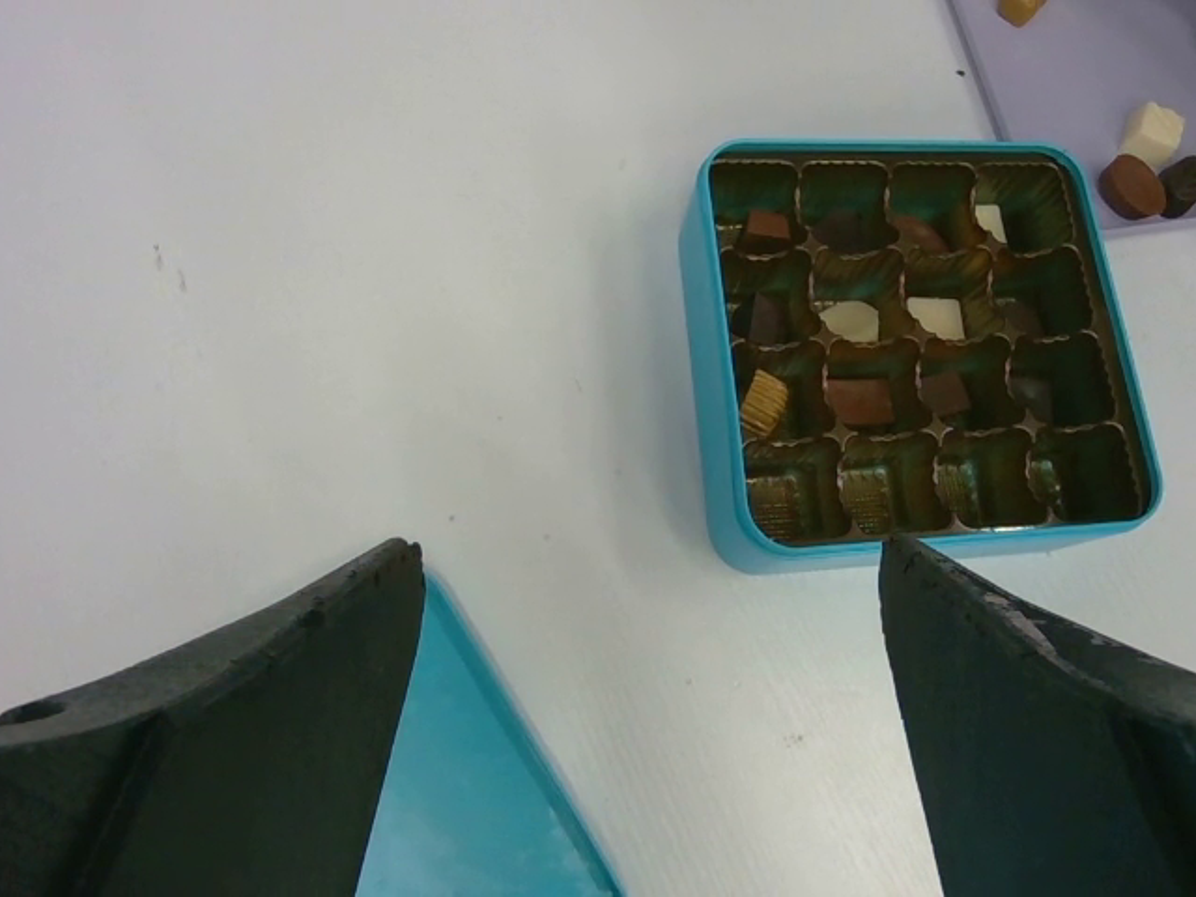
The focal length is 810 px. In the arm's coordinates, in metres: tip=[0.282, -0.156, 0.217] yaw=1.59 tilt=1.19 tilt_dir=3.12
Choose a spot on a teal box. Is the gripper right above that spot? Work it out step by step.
Teal box: pixel (924, 232)
Going straight down, the gripper lands at: (603, 638)
Gap right in the image ≈ 0.151 m
Gap up in the image ≈ 0.190 m
Image right, in the arm's axes = (cos(yaw), sin(yaw)) = (cos(1.59), sin(1.59)) = (-0.019, 1.000)
Image up, in the arm's axes = (-sin(yaw), cos(yaw)) = (-1.000, -0.019)
Move = gap right · image right + gap up · image up = 0.151 · (-0.019, 1.000) + 0.190 · (-1.000, -0.019) = (-0.193, 0.147) m
Target = tip + move = (0.282, -0.156) + (-0.193, 0.147) = (0.089, -0.009) m
Length of the move = √((-0.193)² + 0.147²) = 0.243 m
Lined up (within 0.02 m)? 0.243 ≥ 0.02, so no
